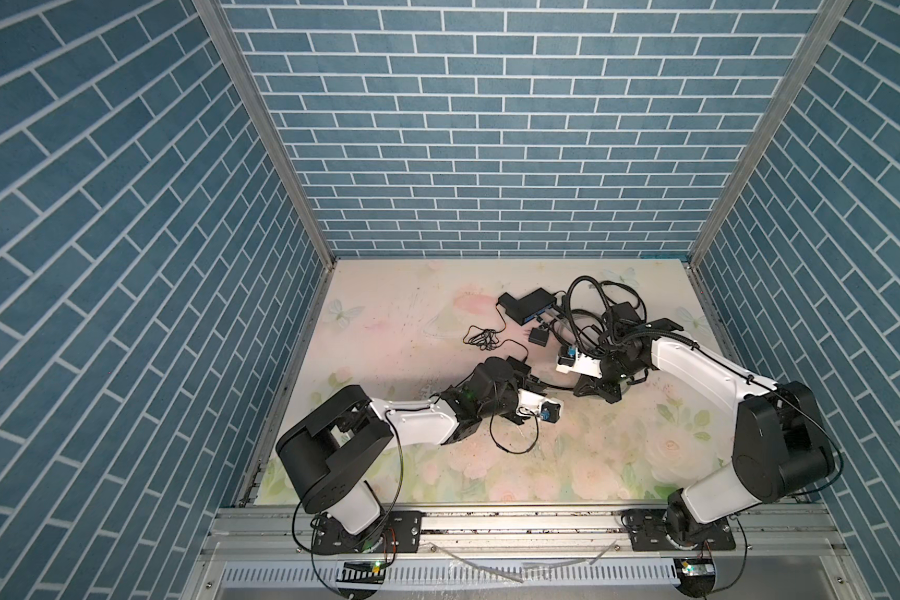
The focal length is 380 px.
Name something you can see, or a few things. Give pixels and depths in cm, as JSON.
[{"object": "small black power adapter", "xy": [538, 336], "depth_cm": 103.7}, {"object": "aluminium front rail", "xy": [537, 534], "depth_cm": 76.5}]
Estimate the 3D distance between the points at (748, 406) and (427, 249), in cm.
100.3
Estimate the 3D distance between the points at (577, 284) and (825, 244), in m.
0.501
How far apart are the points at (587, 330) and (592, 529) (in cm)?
39.7
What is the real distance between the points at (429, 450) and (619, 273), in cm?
76.7
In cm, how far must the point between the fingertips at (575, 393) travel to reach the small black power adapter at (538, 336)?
22.2
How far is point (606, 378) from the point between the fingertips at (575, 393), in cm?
11.0
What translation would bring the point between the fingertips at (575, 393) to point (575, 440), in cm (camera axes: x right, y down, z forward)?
0.5, 11.5, 2.5
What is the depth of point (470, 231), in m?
1.198
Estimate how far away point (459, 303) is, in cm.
112.6
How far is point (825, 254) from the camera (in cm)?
78.5
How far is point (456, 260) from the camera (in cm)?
127.0
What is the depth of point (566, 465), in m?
0.842
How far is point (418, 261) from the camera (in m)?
1.239
